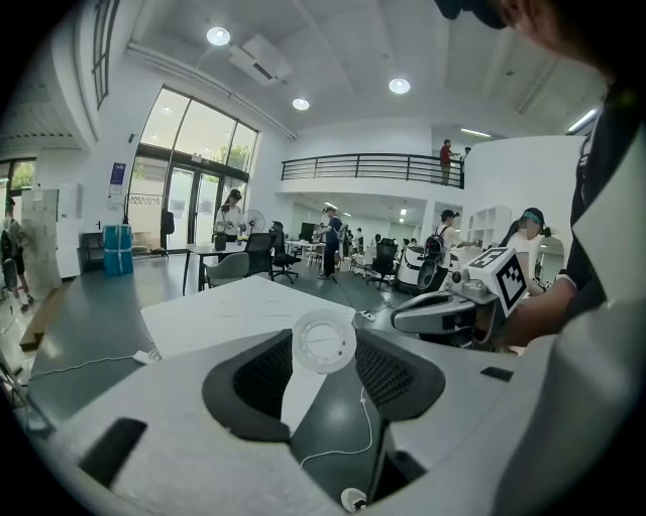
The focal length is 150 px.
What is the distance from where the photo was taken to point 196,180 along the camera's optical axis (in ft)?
10.82

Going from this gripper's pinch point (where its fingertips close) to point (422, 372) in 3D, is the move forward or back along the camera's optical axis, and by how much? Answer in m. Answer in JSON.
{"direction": "back", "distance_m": 0.067}

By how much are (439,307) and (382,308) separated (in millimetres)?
2540

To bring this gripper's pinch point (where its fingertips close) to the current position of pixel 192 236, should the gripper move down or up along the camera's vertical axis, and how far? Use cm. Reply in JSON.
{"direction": "up", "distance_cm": 60.2}

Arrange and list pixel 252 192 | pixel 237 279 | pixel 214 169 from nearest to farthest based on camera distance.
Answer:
pixel 237 279
pixel 214 169
pixel 252 192

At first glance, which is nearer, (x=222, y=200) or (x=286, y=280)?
(x=286, y=280)

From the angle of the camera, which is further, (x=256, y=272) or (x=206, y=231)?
(x=206, y=231)

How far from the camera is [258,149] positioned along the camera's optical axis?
14.762 feet

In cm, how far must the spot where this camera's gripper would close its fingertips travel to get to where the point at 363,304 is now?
262.4

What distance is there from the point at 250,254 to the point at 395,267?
3343 millimetres

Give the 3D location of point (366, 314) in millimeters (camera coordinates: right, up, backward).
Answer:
(651, -888, -2145)

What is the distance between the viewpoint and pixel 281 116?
13.923 ft

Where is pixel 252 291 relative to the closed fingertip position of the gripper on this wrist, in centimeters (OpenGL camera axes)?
(-39.4, -14.7, -67.6)

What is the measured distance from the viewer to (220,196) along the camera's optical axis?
161.85 inches

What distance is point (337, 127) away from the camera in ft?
14.96

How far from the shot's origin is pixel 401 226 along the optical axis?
6.47m

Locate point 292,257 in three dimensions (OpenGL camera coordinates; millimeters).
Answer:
(-606, -40, -2965)

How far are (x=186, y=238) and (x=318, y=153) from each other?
509.9cm

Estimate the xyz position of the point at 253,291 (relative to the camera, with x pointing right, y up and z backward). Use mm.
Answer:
(-381, -200, -788)

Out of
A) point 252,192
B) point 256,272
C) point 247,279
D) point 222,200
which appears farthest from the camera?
point 252,192

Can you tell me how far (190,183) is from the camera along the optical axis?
317.5 centimetres

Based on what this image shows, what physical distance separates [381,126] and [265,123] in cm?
401.3

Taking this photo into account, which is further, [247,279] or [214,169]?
[214,169]

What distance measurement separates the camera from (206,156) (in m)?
3.32

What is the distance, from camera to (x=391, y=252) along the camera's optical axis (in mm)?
3575

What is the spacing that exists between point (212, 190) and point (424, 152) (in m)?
6.40

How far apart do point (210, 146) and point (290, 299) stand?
17.346 feet
